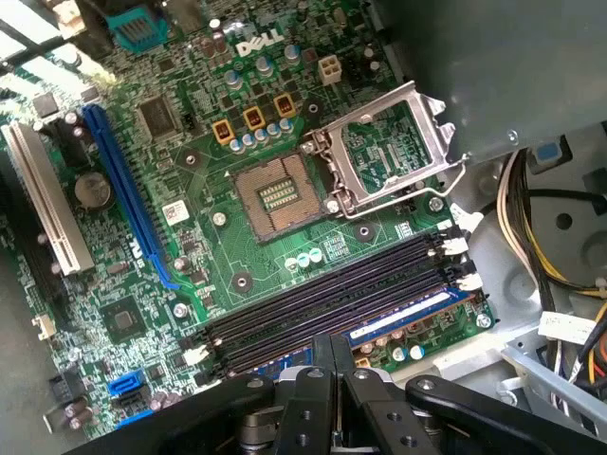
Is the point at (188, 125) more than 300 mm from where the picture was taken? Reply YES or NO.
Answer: NO
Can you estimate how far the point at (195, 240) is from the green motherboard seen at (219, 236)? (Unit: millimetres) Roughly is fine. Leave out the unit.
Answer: 14
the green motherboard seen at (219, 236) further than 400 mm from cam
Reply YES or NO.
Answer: NO
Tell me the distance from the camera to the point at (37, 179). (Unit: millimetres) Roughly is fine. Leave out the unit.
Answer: 198
